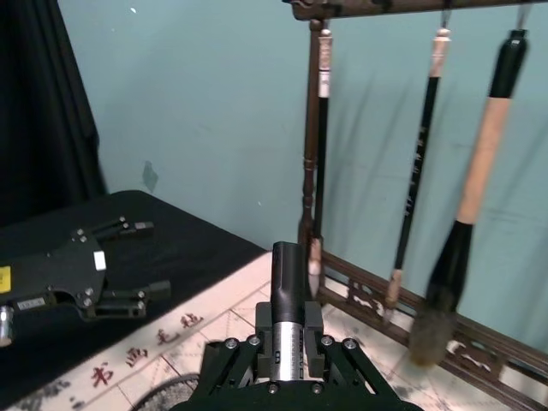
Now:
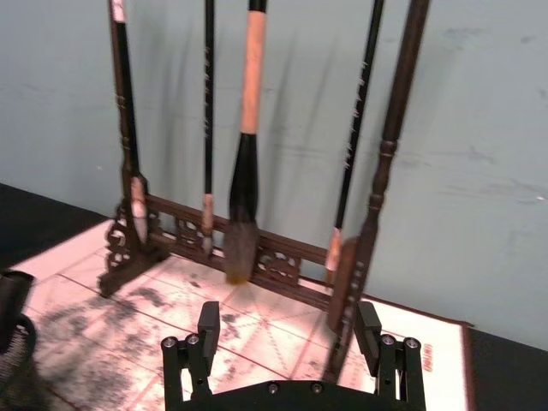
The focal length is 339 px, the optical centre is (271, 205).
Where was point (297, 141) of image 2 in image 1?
[490, 203]
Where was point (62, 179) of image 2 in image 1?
[224, 208]
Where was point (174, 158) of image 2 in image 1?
[336, 204]
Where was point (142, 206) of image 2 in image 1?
[318, 265]
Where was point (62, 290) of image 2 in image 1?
[236, 329]
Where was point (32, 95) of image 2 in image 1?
[206, 135]
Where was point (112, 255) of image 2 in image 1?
hidden
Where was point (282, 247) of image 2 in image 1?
[483, 339]
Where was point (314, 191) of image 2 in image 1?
[506, 259]
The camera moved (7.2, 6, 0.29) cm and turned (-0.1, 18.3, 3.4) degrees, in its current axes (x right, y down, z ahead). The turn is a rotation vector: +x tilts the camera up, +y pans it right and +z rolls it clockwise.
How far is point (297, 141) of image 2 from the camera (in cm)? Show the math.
Same point in image 1: (490, 203)
Lens distortion: small
Corrected for the turn = (490, 203) rotated by (0.1, -18.3, -3.4) degrees = (359, 194)
Disparity in x = 359 - 297 = 62 px
Pixels from centre = 359 - 271 = 88 px
Depth = (focal length * move right - pixels from centre * move ahead) / disparity = (339 * 7.2 - 88 * 0.29) / 62 = (2440.8 - 25.52) / 62 = 2415.28 / 62 = 39.0 cm
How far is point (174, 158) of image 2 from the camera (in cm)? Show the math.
Same point in image 1: (336, 204)
Lens distortion: small
Corrected for the turn = (336, 204) rotated by (0.1, -18.3, -3.4) degrees = (227, 203)
Disparity in x = 227 - 174 = 53 px
Pixels from centre = 227 - 271 = -44 px
Depth = (focal length * move right - pixels from centre * move ahead) / disparity = (339 * 7.2 - (-44) * 0.29) / 53 = (2440.8 - (-12.76)) / 53 = 2453.56 / 53 = 46.3 cm
